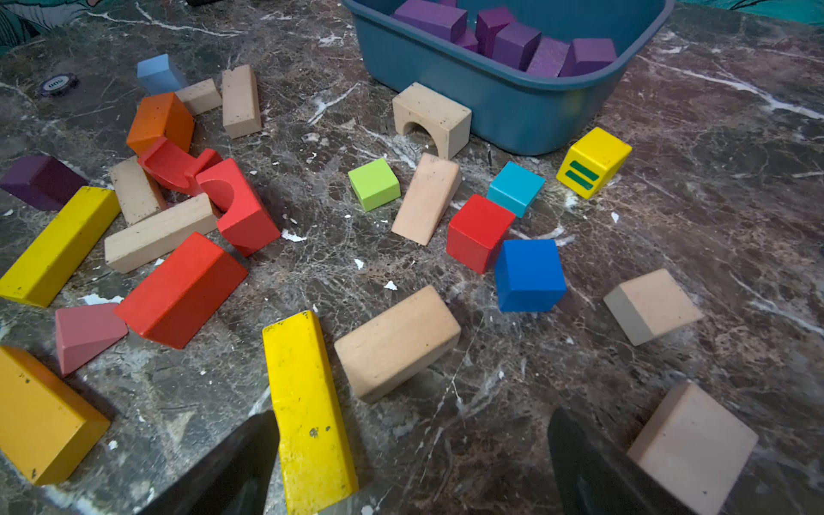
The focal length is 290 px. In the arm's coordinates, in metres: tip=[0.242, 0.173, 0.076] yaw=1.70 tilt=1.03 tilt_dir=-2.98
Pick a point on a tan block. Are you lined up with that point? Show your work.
Tan block: pixel (404, 338)
Going straight down, the gripper lands at: (415, 441)
Gap right in the picture ≈ -0.005 m
Gap up in the picture ≈ 0.041 m
Picture right, in the arm's axes = (cos(yaw), sin(yaw)) = (cos(1.70), sin(1.70)) = (-0.129, 0.992)
Picture up, in the arm's axes = (-sin(yaw), cos(yaw)) = (-0.992, -0.129)
Move = gap right × picture right + gap up × picture up = -0.005 × (-0.129, 0.992) + 0.041 × (-0.992, -0.129) = (-0.040, -0.010) m
Target = tip + move = (0.242, 0.173) + (-0.040, -0.010) = (0.202, 0.163) m
Distance to move = √((-0.040)² + (-0.010)²) = 0.041 m
Lined up (within 0.02 m)? 0.041 ≥ 0.02, so no
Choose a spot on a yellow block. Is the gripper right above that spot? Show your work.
Yellow block: pixel (316, 458)
Going straight down, the gripper lands at: (415, 441)
Gap right in the picture ≈ -0.047 m
Gap up in the picture ≈ -0.007 m
Picture right, in the arm's axes = (cos(yaw), sin(yaw)) = (cos(1.70), sin(1.70)) = (-0.129, 0.992)
Picture up, in the arm's axes = (-sin(yaw), cos(yaw)) = (-0.992, -0.129)
Move = gap right × picture right + gap up × picture up = -0.047 × (-0.129, 0.992) + (-0.007) × (-0.992, -0.129) = (0.013, -0.046) m
Target = tip + move = (0.242, 0.173) + (0.013, -0.046) = (0.255, 0.127) m
Distance to move = √(0.013² + (-0.046)²) = 0.048 m
Lined up (within 0.02 m)? 0.048 ≥ 0.02, so no
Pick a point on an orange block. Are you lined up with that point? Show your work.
Orange block: pixel (161, 119)
Going straight down, the gripper lands at: (415, 441)
Gap right in the picture ≈ -0.215 m
Gap up in the picture ≈ 0.218 m
Picture right, in the arm's axes = (cos(yaw), sin(yaw)) = (cos(1.70), sin(1.70)) = (-0.129, 0.992)
Picture up, in the arm's axes = (-sin(yaw), cos(yaw)) = (-0.992, -0.129)
Move = gap right × picture right + gap up × picture up = -0.215 × (-0.129, 0.992) + 0.218 × (-0.992, -0.129) = (-0.189, -0.241) m
Target = tip + move = (0.242, 0.173) + (-0.189, -0.241) = (0.053, -0.068) m
Distance to move = √((-0.189)² + (-0.241)²) = 0.306 m
Lined up (within 0.02 m)? 0.306 ≥ 0.02, so no
